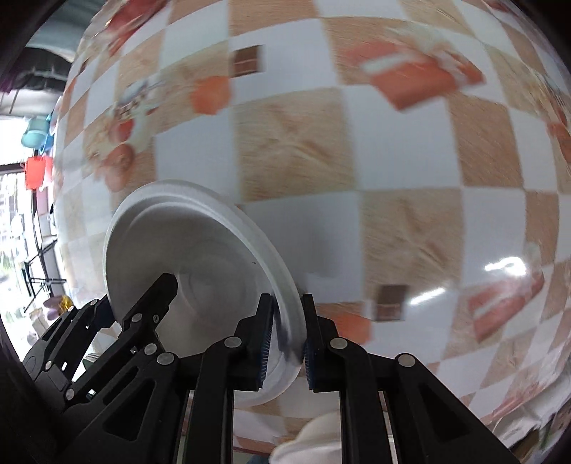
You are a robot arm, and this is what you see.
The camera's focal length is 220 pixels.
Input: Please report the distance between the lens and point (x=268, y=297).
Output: Depth: 11.0 cm.
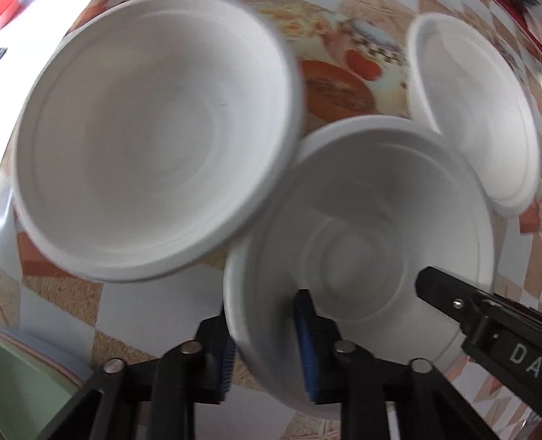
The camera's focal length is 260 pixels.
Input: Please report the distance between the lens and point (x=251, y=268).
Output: Depth: 9.3 cm.
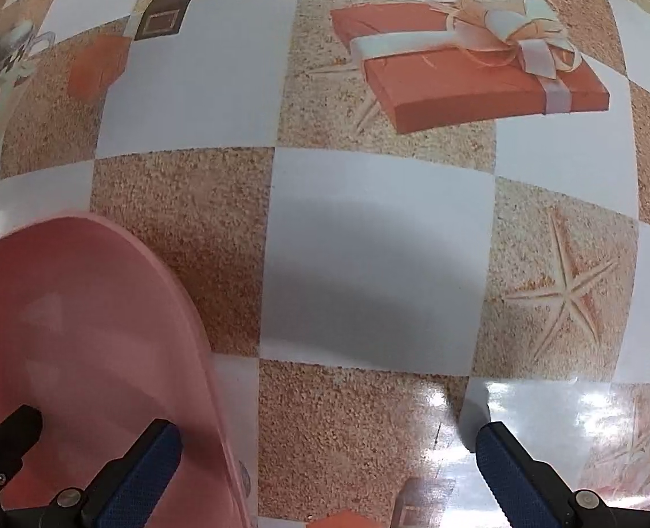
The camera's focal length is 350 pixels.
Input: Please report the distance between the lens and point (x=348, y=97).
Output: Depth: 10.4 cm.
